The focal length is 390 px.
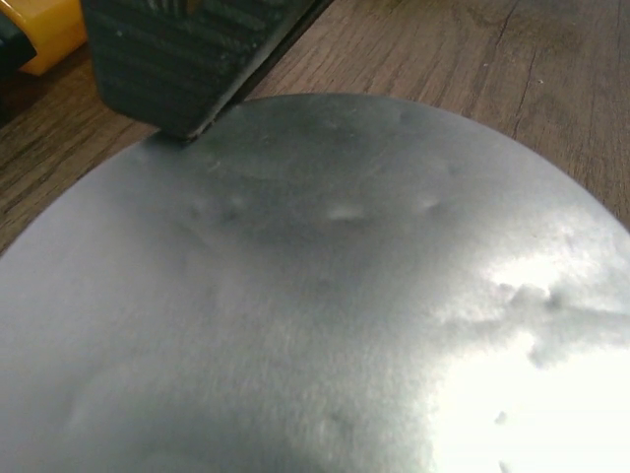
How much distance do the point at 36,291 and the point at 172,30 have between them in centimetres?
4.0

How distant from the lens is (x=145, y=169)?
0.204 ft

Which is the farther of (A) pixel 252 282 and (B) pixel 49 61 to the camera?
(B) pixel 49 61

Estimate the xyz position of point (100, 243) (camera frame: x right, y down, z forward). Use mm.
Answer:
(-32, 1, 57)

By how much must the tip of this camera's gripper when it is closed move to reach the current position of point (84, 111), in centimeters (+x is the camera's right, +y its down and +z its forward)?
(-10.3, -9.1, 7.2)

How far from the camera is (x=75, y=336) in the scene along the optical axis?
50 millimetres

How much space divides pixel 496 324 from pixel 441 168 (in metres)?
0.026

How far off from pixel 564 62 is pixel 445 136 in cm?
18.7

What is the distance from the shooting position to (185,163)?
0.063 meters

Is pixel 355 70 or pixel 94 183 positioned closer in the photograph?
pixel 94 183

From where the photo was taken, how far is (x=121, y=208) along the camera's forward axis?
5.9cm

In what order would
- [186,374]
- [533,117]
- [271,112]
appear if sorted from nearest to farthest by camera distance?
[186,374] → [271,112] → [533,117]

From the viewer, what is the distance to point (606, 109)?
17.7cm

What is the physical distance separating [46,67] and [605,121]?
0.846 feet

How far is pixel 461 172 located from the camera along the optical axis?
0.063m

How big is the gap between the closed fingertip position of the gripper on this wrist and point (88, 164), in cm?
12.2

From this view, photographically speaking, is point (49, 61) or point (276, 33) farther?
point (49, 61)

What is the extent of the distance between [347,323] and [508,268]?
0.97 inches

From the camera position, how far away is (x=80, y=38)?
18.6 centimetres

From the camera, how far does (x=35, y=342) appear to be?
4.9 cm

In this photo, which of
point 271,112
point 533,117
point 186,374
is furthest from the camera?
point 533,117

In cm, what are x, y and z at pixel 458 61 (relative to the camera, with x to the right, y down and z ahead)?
(7.2, -9.2, 19.8)

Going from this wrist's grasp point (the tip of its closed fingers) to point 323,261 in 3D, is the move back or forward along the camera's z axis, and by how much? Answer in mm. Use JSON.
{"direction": "back", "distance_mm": 39}

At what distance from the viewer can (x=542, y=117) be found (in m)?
0.173

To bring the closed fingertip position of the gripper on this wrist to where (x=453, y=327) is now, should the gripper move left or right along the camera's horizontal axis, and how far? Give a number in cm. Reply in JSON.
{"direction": "right", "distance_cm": 1.7}

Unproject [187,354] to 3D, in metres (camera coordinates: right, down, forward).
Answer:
(-0.017, 0.015, 0.049)
